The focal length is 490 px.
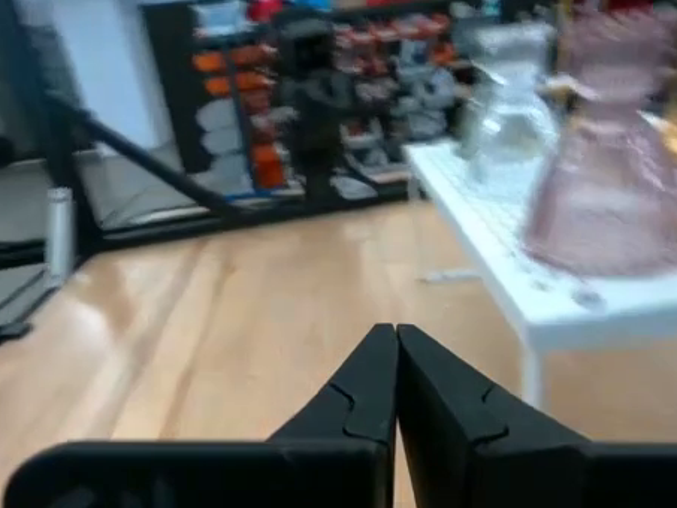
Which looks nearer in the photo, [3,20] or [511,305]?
[511,305]

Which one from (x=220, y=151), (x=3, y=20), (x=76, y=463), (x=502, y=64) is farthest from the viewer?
(x=220, y=151)

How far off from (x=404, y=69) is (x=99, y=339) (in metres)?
2.002

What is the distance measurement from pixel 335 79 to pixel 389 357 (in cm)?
49.4

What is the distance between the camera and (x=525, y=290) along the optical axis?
0.187 meters

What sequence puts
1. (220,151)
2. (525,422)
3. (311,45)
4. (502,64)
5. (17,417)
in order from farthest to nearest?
1. (220,151)
2. (311,45)
3. (17,417)
4. (502,64)
5. (525,422)

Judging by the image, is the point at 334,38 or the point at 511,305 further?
the point at 334,38

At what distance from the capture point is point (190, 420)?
13.98 inches

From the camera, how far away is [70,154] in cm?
68.4

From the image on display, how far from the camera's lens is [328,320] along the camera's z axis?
454 millimetres

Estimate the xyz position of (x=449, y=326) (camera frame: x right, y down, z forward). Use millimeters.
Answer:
(96, 63, 416)

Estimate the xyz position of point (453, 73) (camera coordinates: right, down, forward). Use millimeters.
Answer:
(538, -841, 2244)

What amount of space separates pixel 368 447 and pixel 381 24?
235.4 centimetres

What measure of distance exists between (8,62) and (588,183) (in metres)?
0.732

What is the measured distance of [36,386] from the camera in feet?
1.410

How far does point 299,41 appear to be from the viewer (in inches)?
20.96

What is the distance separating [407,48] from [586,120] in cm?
217.6

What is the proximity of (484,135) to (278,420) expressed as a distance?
23.7 centimetres

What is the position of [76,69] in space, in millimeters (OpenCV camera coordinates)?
(-2367, -1669, 4366)

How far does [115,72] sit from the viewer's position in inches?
171.89

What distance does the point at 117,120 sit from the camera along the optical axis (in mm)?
4524

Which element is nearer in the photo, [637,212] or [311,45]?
[637,212]

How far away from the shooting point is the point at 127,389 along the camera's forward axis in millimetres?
403
